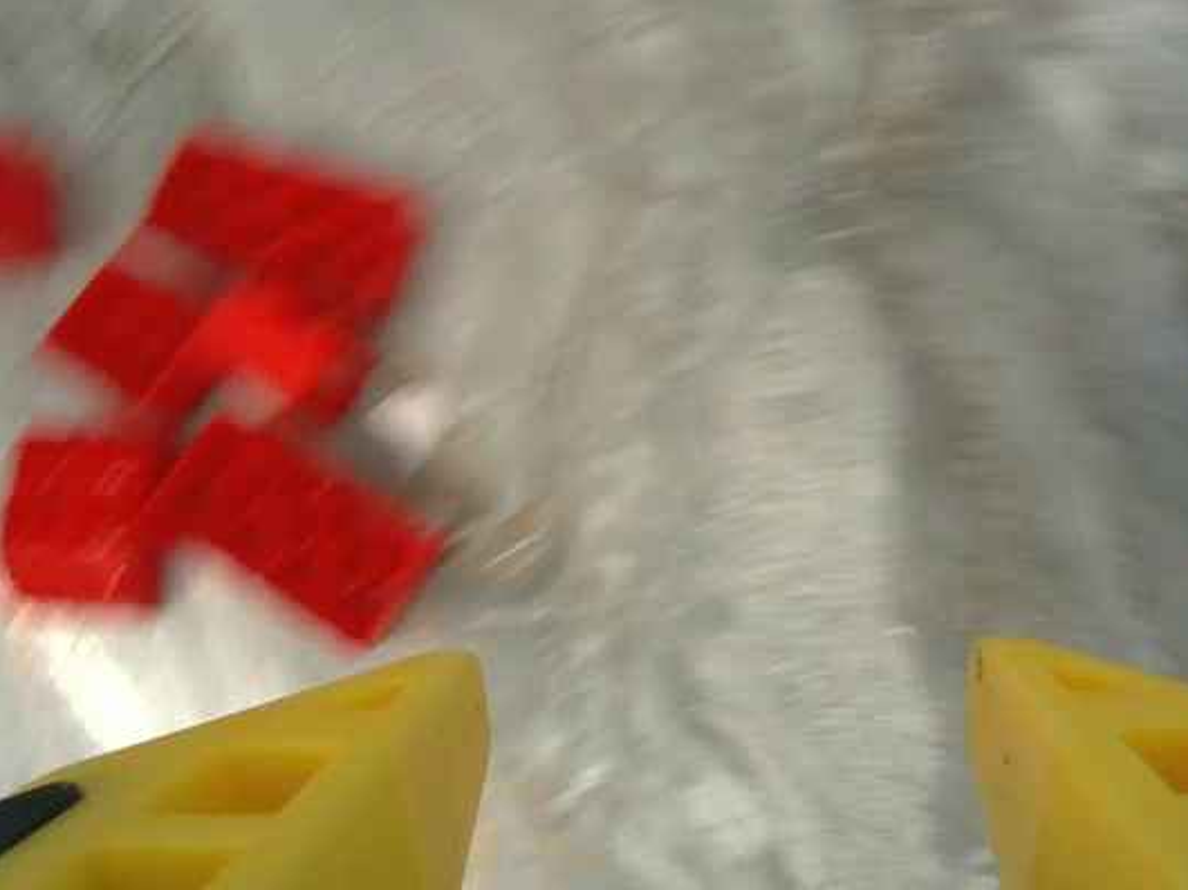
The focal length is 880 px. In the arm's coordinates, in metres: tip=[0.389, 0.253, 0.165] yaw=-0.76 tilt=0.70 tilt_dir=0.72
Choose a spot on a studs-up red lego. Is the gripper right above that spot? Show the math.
Studs-up red lego: at (332, 543)
Spot straight below the gripper: (683, 623)
Offset right in the image ≈ -0.086 m
Offset up in the image ≈ 0.021 m
Image right, in the arm's axes = (cos(yaw), sin(yaw)) = (cos(-0.76), sin(-0.76)) = (0.725, -0.689)
Image up, in the arm's axes = (-sin(yaw), cos(yaw)) = (0.689, 0.725)
Move = offset right × image right + offset up × image up = -0.086 × (0.725, -0.689) + 0.021 × (0.689, 0.725) = (-0.048, 0.074) m
Target = tip + move = (0.389, 0.253) + (-0.048, 0.074) = (0.341, 0.327) m
Length of the move = √((-0.048)² + 0.074²) = 0.088 m
Lined up (within 0.02 m)? 0.088 ≥ 0.02, so no
